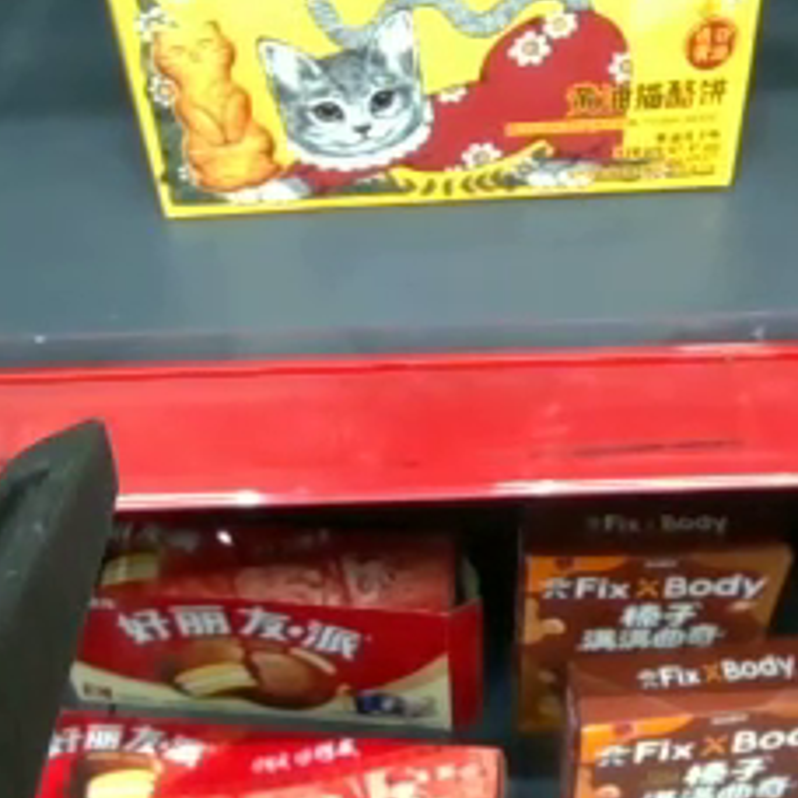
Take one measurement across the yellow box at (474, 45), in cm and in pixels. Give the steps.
Physical span ≈ 18.4 cm
Edges: (120, 45), (754, 45)
Span in the image = 754 − 120 = 634 px
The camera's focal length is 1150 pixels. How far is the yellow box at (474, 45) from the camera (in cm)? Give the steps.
Distance from the camera = focal length × physical span / span in the image = 1150 × 18.4 / 634 = 33.4 cm
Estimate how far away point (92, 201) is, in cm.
36.1
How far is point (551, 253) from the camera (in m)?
0.351
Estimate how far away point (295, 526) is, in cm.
65.3
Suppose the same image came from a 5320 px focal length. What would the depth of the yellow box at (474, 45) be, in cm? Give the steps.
Distance from the camera = focal length × physical span / span in the image = 5320 × 18.4 / 634 = 154.4 cm
